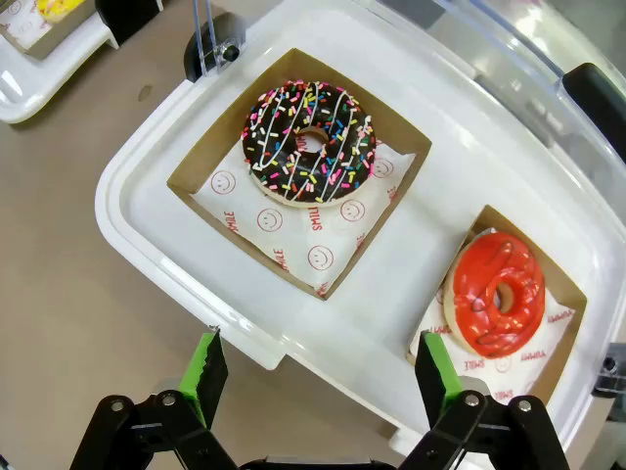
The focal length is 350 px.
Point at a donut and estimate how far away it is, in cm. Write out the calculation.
Location: (303, 178)
Endpoints: (243, 143), (375, 143)
Apparent size = 375 − 243 = 132 px
Actual size ≈ 8.8 cm
Depth = focal length × actual size / apparent size = 350 × 8.8 / 132 = 23.3 cm
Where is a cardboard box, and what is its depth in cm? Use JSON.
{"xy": [296, 66], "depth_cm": 24.7}
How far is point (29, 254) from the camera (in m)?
0.225
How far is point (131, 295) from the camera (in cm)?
23.3
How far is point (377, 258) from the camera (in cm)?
25.4
